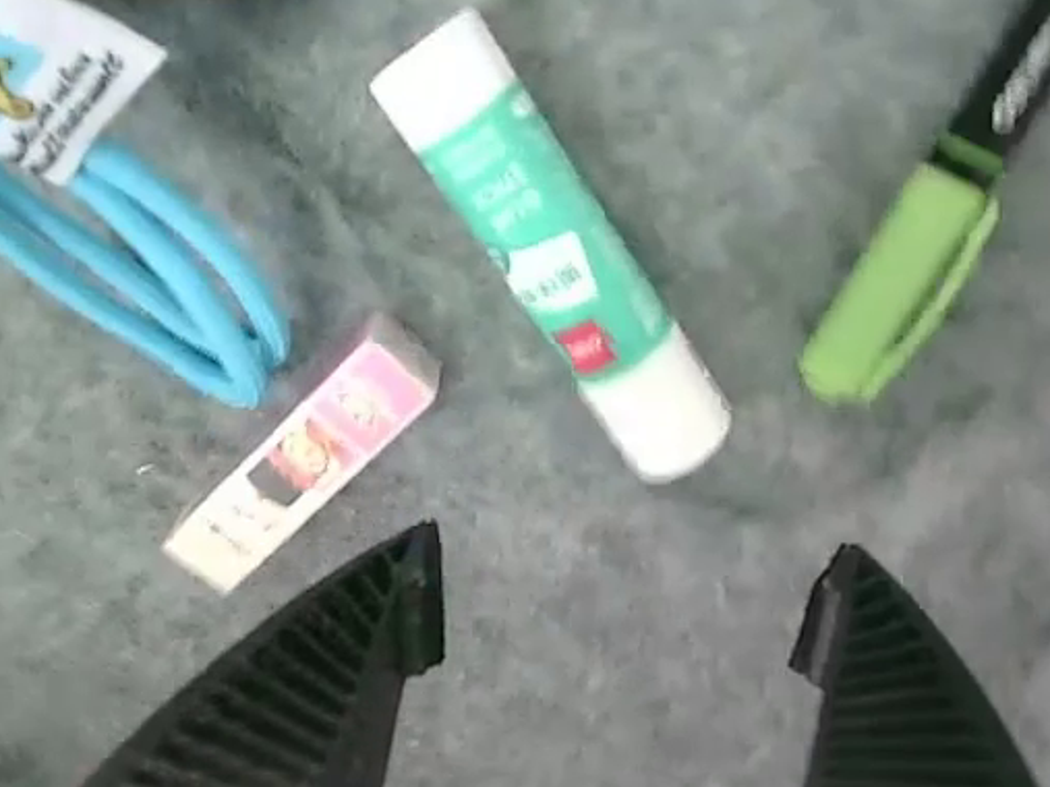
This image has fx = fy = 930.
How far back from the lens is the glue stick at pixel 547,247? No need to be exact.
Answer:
The glue stick at pixel 547,247 sits about 147mm away.
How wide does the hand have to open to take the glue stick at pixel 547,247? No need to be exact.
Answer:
Best guess: 19mm.
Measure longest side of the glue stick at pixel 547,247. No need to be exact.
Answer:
It comes to about 83mm.
